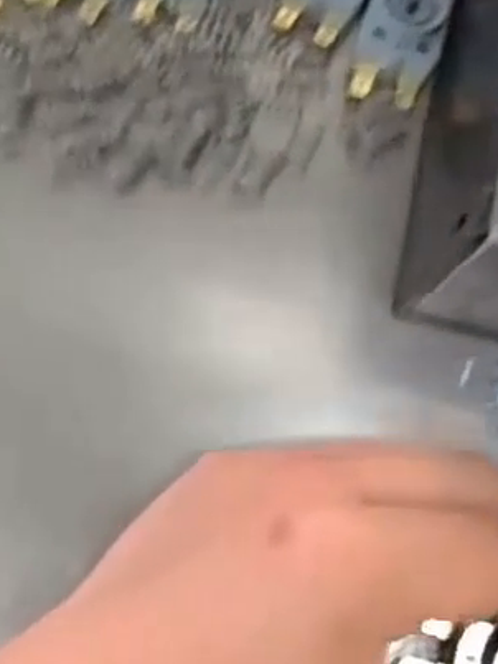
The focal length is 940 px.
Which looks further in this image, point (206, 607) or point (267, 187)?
point (267, 187)

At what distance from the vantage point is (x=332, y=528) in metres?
0.212

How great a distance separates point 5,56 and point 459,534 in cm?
19.9

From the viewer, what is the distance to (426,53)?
31.0cm

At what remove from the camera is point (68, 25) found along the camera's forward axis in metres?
0.308

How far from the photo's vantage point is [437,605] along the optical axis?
0.214 metres

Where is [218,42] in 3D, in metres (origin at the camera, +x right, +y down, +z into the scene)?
(-0.010, -0.097, 0.308)

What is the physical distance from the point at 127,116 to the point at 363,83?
80 millimetres

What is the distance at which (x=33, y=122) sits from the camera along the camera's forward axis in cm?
30.1

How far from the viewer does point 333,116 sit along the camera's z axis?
31.8cm

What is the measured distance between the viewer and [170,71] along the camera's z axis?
30.8 centimetres

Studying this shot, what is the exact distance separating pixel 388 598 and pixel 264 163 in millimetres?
146

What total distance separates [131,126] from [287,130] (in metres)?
0.052

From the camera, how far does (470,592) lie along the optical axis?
21.8cm

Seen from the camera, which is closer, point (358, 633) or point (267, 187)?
point (358, 633)

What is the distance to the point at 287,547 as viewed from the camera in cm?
21.2

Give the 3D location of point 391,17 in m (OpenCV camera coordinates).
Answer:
(0.047, -0.104, 0.306)

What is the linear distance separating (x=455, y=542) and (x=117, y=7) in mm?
204

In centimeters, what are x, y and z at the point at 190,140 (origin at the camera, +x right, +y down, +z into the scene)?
(-1.9, -6.2, 30.0)

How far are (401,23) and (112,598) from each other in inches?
7.81
